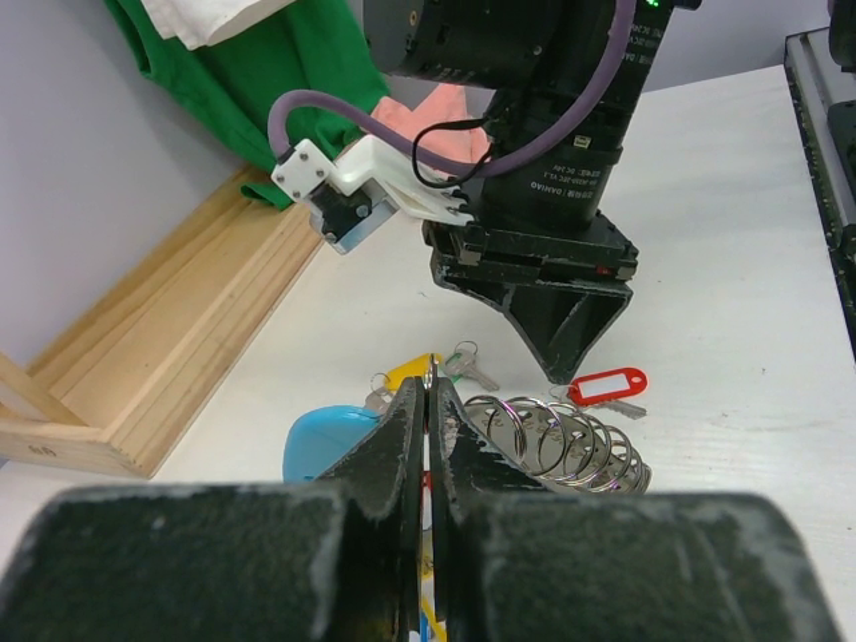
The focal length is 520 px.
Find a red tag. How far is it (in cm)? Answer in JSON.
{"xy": [625, 381], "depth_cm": 32.8}
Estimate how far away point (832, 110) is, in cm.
45.4
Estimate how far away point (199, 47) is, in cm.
64.0
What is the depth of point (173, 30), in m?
0.61
